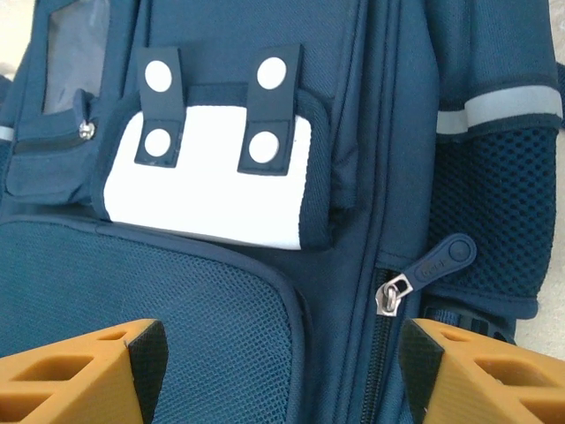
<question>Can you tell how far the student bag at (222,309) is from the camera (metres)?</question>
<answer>Roughly 0.146 m.</answer>
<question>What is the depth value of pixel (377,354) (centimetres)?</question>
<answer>13.8 cm or so.</answer>
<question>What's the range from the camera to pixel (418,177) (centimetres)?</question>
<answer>That's 14.1 cm.</answer>
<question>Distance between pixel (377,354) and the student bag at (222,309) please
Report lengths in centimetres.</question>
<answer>Somewhere around 6.6 cm.</answer>
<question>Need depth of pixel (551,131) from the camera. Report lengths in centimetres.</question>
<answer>I'd estimate 12.3 cm.</answer>
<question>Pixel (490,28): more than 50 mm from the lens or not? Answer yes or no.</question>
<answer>yes</answer>
